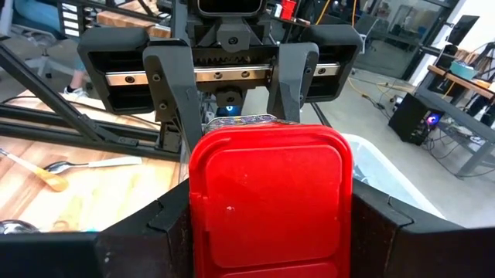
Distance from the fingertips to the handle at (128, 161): 43.1 centimetres.
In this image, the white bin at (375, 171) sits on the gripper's right.
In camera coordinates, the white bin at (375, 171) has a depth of 44.2 centimetres.
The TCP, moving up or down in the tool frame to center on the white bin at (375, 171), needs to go 15.5 centimetres down.
